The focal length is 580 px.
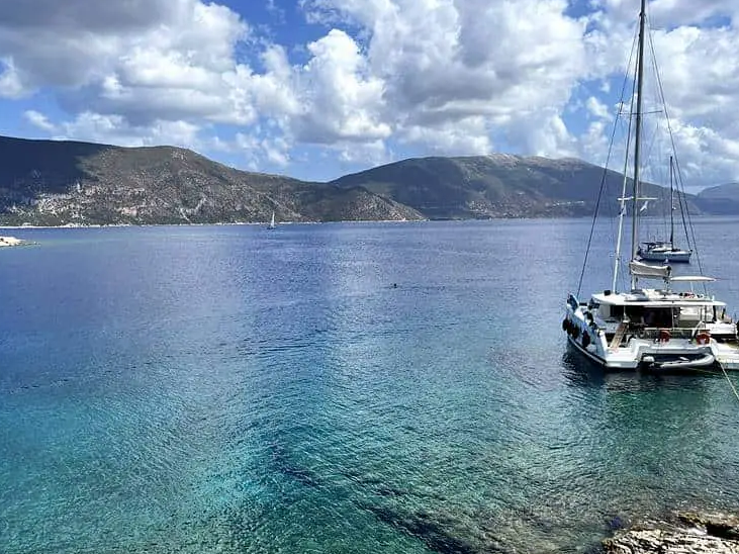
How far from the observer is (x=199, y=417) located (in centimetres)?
3256

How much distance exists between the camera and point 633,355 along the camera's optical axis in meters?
41.0

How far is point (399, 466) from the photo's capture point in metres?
25.9

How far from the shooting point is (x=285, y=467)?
26.0m

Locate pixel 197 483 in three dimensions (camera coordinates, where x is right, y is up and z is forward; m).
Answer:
(-7.31, -8.80, 24.52)

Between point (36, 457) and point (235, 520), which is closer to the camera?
point (235, 520)

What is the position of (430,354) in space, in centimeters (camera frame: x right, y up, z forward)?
(476, -614, 4613)

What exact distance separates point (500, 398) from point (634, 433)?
764cm

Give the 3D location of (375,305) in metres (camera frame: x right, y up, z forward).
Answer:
(0.68, -3.48, 69.32)

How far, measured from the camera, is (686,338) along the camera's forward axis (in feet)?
138

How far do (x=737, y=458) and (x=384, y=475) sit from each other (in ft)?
53.1

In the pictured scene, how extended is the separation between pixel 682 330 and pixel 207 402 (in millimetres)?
32852

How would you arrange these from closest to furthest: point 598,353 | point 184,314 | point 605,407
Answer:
point 605,407, point 598,353, point 184,314

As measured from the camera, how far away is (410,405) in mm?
34142

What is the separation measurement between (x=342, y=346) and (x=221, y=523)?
28.0 meters

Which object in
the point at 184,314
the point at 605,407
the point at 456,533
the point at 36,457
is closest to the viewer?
the point at 456,533

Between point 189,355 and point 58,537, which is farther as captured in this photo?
point 189,355

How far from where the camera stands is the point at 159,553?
19.5 metres

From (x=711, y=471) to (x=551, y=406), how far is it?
9584mm

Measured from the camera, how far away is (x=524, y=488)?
23.8 metres

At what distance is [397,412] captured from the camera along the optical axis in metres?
32.9

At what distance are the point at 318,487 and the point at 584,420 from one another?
16.0 metres

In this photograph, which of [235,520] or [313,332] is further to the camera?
[313,332]
